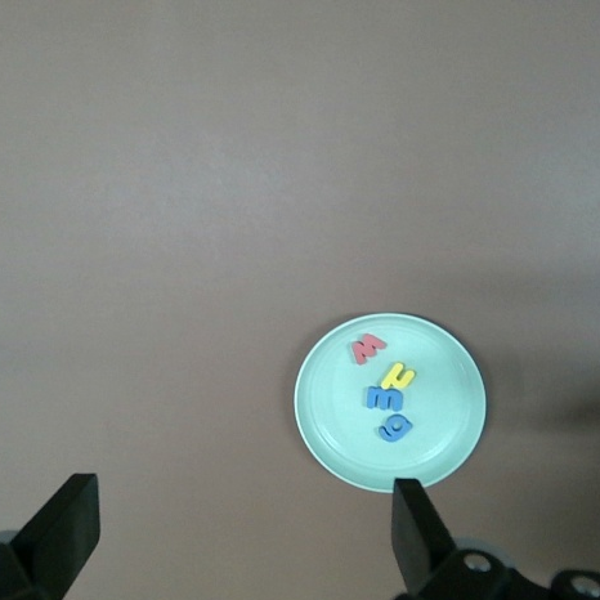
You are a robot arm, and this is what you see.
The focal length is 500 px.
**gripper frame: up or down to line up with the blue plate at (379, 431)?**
down

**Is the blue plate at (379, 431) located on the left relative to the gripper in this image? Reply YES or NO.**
NO

